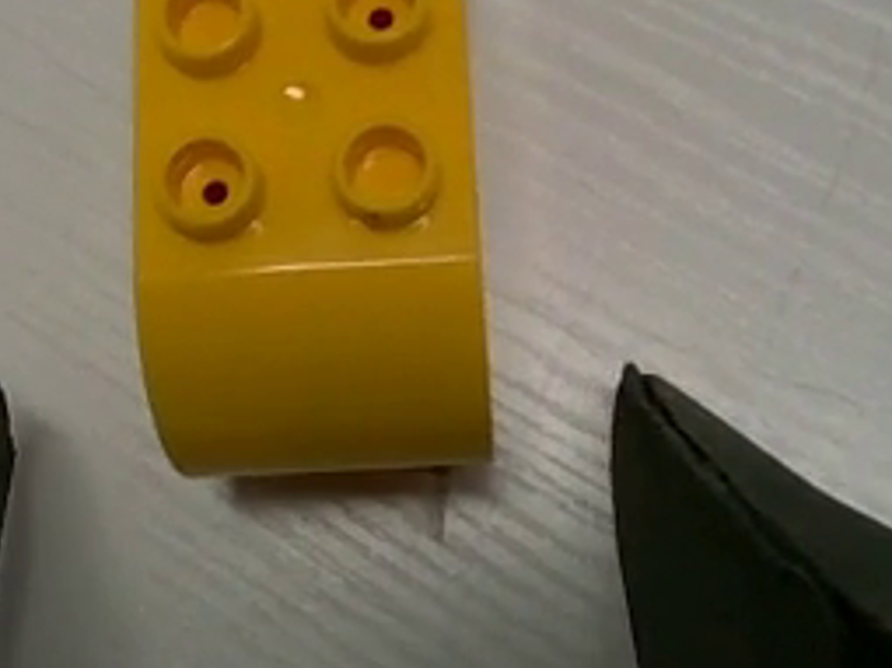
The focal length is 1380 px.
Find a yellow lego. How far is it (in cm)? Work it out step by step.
Pixel: (313, 323)
Edges: (137, 183), (472, 164)
Size in pixels = sqrt((472 - 137)^2 + (183 - 164)^2) = 336 px
Physical size: about 3.0 cm
Distance from the camera = focal length * physical size / size in pixels = 1380 * 3.0 / 336 = 12.3 cm
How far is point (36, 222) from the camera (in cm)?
16.7
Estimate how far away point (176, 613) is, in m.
0.153
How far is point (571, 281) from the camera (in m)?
0.158
